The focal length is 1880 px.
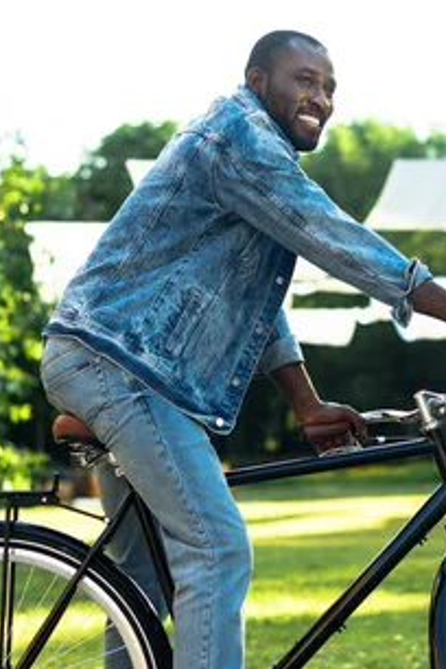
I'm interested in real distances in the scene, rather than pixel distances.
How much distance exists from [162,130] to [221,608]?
2047 inches

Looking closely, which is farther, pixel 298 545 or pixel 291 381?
pixel 298 545

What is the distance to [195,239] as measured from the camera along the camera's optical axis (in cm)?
362

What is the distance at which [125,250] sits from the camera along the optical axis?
11.8ft

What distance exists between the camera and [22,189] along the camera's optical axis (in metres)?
27.9

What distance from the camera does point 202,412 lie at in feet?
11.7

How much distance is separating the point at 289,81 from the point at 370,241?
1.27ft

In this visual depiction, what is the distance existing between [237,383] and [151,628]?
496 mm

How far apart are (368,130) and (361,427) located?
53843 millimetres

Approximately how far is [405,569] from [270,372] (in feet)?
30.5

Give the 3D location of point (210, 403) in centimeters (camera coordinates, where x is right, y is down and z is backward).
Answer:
(-2, 13, -359)

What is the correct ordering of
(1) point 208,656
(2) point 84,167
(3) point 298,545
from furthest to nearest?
(2) point 84,167 > (3) point 298,545 > (1) point 208,656

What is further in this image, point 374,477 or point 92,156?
point 92,156

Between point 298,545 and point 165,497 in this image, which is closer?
point 165,497

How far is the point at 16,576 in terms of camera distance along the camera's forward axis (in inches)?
142

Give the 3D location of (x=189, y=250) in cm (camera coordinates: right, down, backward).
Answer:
(-7, -16, -363)

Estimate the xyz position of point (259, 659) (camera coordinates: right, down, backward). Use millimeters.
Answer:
(153, 1361, -7973)

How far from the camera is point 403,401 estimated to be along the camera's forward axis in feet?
182

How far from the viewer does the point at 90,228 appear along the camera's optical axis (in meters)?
18.9

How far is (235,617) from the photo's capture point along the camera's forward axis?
3556 millimetres

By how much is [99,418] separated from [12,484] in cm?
1858

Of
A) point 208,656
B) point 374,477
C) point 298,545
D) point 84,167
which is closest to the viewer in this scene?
point 208,656

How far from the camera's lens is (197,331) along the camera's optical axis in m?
3.58
